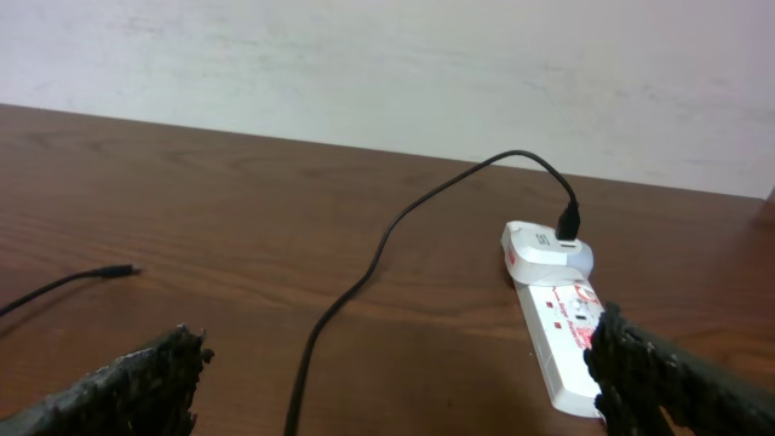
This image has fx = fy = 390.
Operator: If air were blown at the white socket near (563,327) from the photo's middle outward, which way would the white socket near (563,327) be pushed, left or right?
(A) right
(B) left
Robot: A
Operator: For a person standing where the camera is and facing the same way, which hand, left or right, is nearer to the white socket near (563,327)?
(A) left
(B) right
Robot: B
